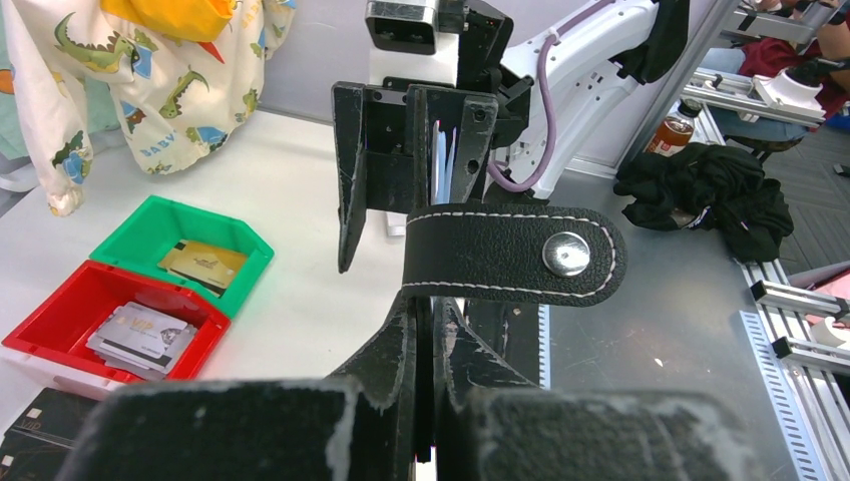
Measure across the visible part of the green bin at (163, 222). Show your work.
Actual span ~ 18.4 cm
Opposite edges: (124, 221), (258, 278)
Span in the image = sqrt((258 - 124)**2 + (278 - 221)**2) = 146 px
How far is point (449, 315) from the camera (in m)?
0.114
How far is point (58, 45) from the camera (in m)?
0.435
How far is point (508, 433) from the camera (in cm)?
3.1
